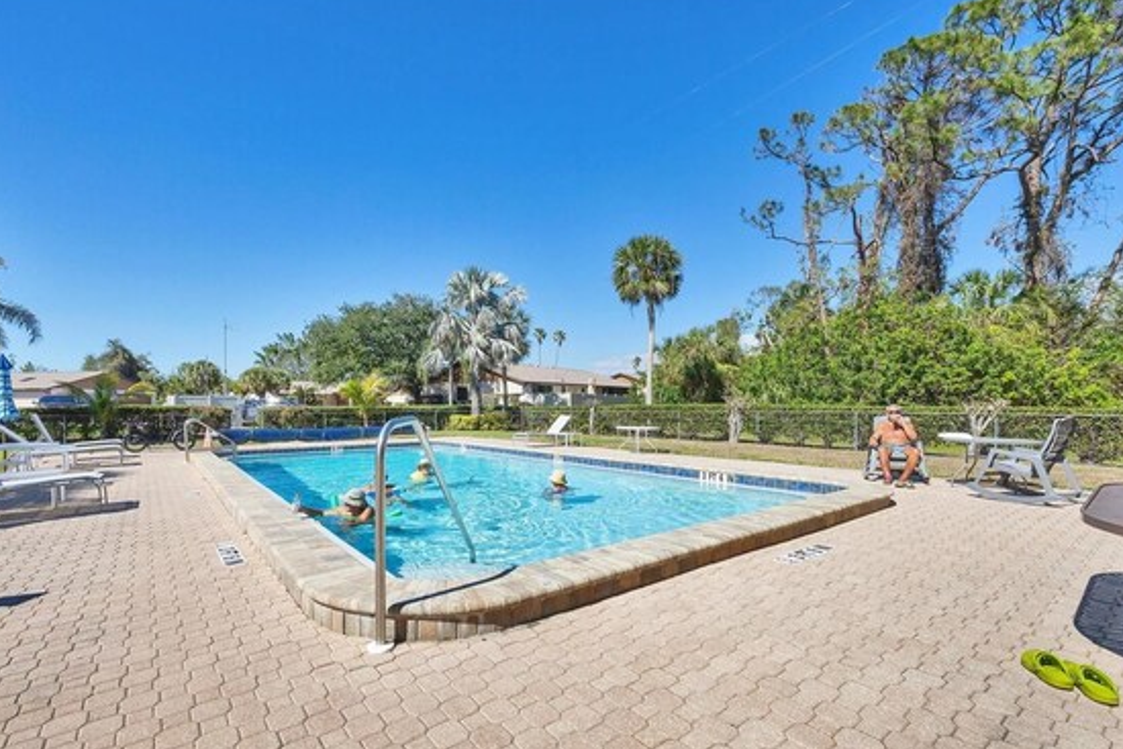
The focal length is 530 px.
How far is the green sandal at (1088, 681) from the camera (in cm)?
274.8
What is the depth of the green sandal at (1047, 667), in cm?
293.4
